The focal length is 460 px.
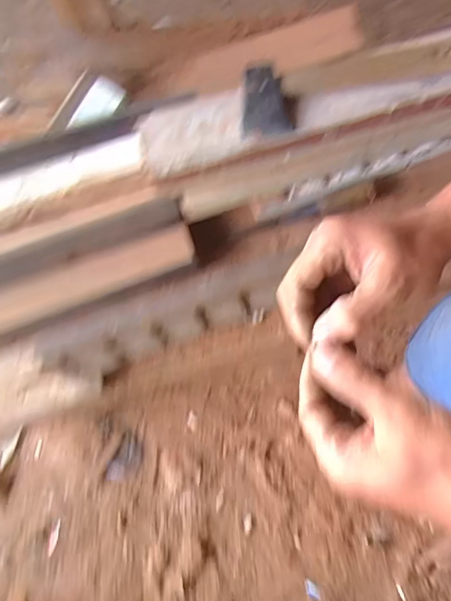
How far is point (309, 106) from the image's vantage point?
631mm

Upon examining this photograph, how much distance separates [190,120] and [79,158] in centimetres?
28.2

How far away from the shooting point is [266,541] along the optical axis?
122.9cm

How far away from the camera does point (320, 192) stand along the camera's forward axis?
0.79m

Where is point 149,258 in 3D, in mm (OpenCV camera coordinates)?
(-126, -75, 785)

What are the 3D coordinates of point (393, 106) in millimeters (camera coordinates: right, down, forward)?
(243, -282, 621)

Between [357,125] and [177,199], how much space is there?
305mm

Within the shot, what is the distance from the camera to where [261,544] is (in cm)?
122.9

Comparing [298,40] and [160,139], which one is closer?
[160,139]

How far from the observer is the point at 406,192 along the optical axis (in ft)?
2.62

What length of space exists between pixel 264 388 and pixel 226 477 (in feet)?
0.85

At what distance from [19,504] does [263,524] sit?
65.3cm

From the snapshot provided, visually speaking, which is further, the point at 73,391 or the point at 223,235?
the point at 223,235

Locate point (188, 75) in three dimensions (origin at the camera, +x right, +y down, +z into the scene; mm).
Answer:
(-84, -529, 1039)

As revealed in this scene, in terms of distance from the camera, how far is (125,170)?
0.87 meters

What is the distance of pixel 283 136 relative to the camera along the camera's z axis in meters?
0.64

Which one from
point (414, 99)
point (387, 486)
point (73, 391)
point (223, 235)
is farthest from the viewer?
point (223, 235)

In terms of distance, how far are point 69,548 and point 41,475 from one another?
202 millimetres

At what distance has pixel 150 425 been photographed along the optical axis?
1328 mm

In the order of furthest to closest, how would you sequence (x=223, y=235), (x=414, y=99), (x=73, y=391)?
(x=223, y=235)
(x=73, y=391)
(x=414, y=99)

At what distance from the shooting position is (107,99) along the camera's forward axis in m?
0.95

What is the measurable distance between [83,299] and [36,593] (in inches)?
33.86

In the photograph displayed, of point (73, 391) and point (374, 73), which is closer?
point (374, 73)
